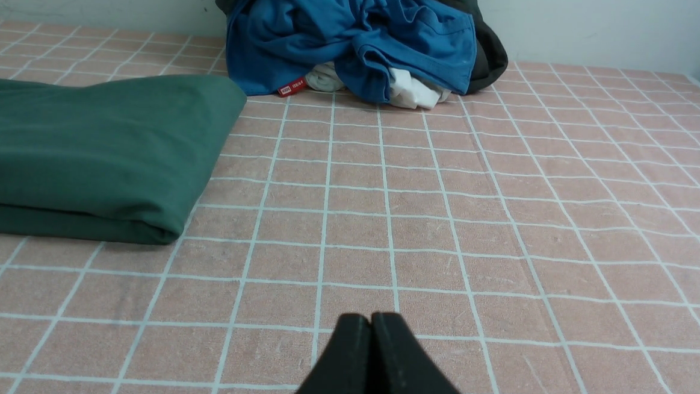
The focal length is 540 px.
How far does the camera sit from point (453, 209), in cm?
43.8 centimetres.
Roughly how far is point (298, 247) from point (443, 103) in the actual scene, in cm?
30.5 centimetres.
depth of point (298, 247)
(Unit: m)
0.379 metres.
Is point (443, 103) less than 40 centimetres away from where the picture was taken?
No.
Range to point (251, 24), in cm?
57.0 centimetres.
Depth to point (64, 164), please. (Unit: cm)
34.9 centimetres.
